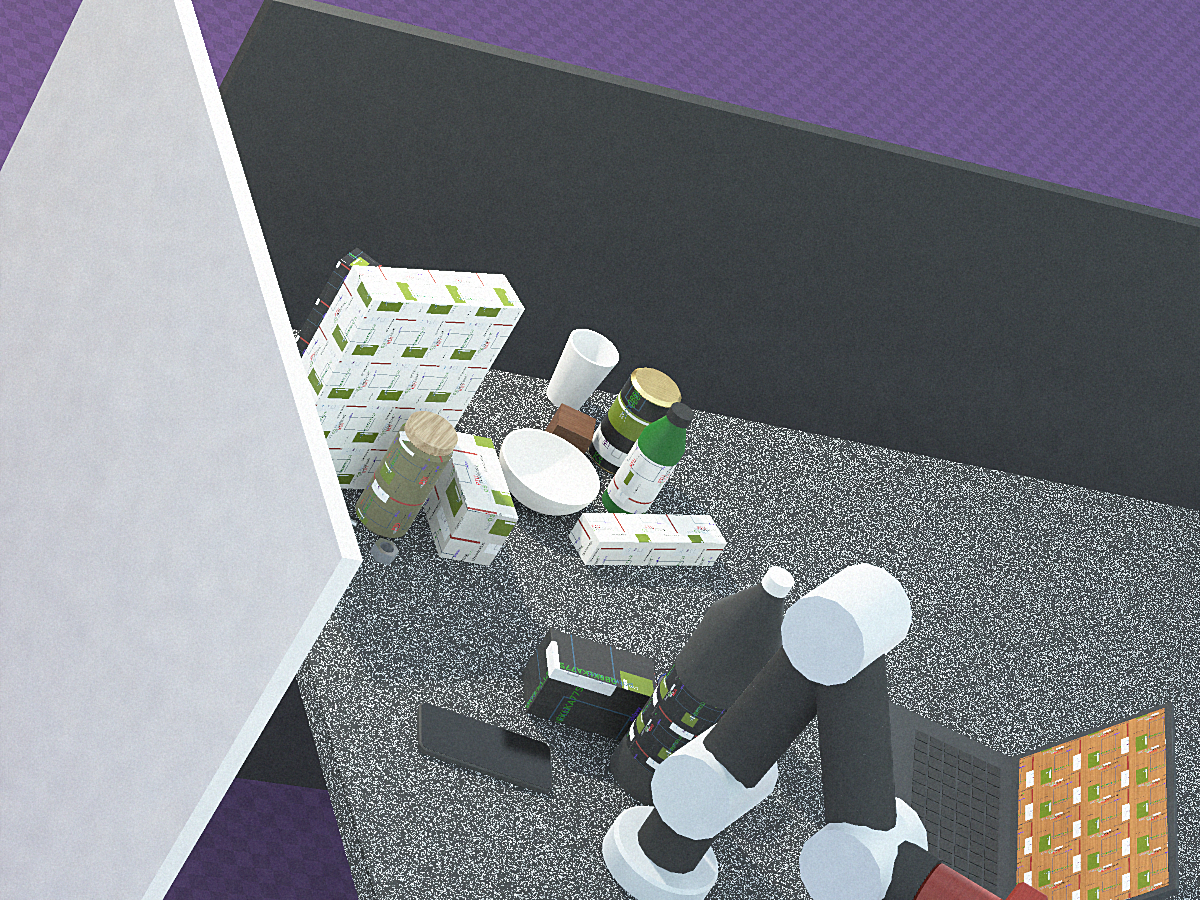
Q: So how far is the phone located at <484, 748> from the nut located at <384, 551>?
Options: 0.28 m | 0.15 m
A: 0.28 m
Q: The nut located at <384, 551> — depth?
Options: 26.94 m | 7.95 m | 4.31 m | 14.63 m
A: 4.31 m
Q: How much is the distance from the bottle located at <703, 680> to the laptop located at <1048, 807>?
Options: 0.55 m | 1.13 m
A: 0.55 m
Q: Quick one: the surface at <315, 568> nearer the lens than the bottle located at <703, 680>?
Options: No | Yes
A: Yes
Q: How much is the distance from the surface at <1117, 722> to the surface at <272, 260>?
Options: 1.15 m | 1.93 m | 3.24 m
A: 1.15 m
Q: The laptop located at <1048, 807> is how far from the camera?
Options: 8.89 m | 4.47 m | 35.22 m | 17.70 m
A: 4.47 m
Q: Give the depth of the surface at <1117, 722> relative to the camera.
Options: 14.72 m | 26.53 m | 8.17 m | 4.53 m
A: 4.53 m
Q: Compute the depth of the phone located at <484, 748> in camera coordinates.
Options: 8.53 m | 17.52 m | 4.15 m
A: 4.15 m
